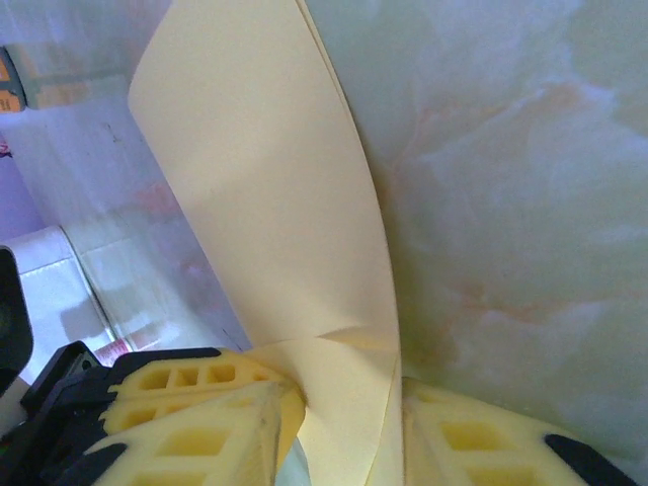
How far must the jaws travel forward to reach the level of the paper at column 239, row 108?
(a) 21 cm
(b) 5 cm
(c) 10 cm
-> b
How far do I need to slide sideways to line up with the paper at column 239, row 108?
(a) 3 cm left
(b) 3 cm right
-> a
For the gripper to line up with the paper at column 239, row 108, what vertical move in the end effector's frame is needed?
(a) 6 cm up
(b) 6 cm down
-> a
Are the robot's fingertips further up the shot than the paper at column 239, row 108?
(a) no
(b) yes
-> a
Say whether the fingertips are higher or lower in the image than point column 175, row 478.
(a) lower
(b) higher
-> b
